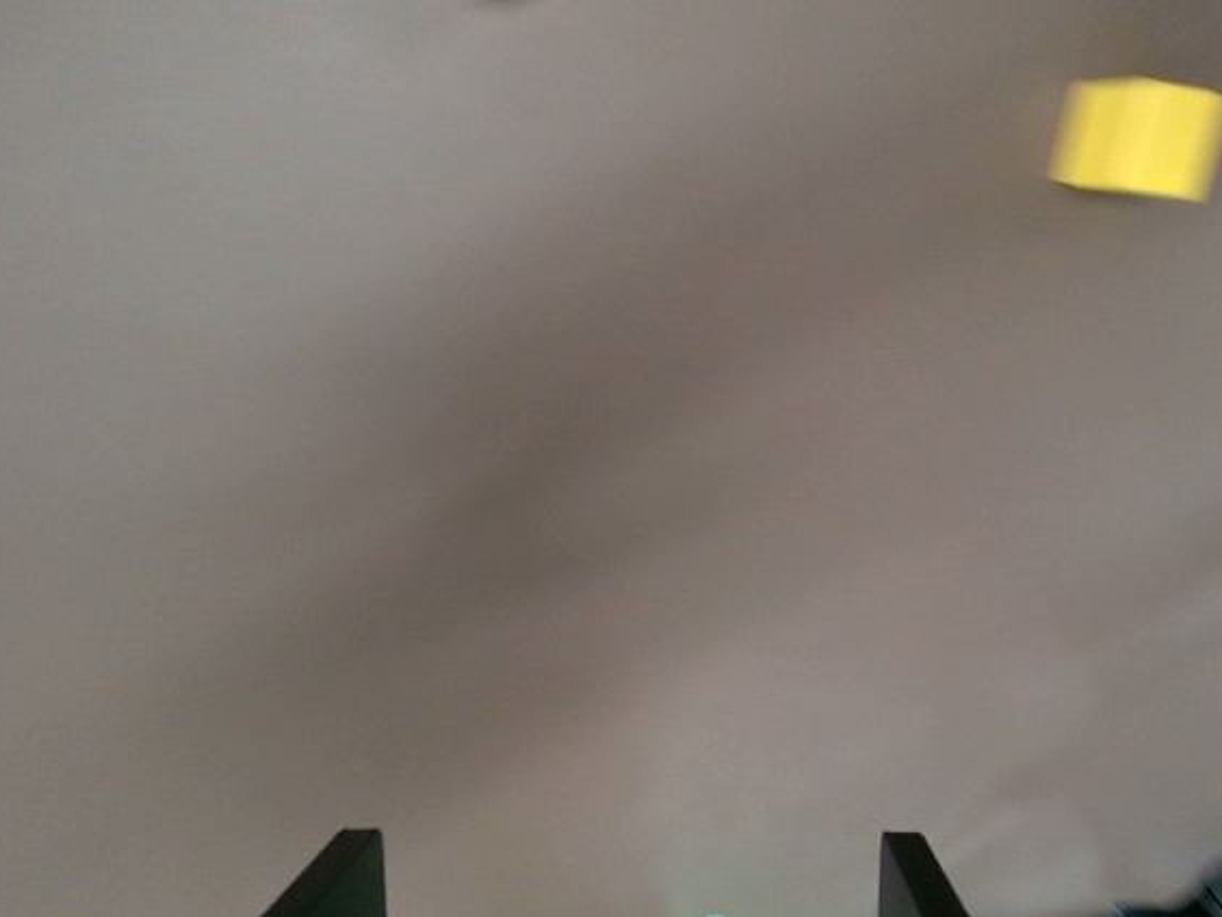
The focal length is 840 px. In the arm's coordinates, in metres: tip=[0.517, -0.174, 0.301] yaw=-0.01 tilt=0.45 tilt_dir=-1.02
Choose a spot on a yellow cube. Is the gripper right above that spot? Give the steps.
Yellow cube: at (1138, 135)
Spot straight below the gripper: (515, 393)
Gap right in the image ≈ 0.323 m
Gap up in the image ≈ 0.112 m
Image right, in the arm's axes = (cos(yaw), sin(yaw)) = (cos(-0.01), sin(-0.01)) = (1.000, -0.010)
Image up, in the arm's axes = (-sin(yaw), cos(yaw)) = (0.010, 1.000)
Move = gap right · image right + gap up · image up = 0.323 · (1.000, -0.010) + 0.112 · (0.010, 1.000) = (0.324, 0.109) m
Target = tip + move = (0.517, -0.174) + (0.324, 0.109) = (0.841, -0.065) m
Length of the move = √(0.324² + 0.109²) = 0.342 m
Lined up (within 0.02 m)? 0.342 ≥ 0.02, so no
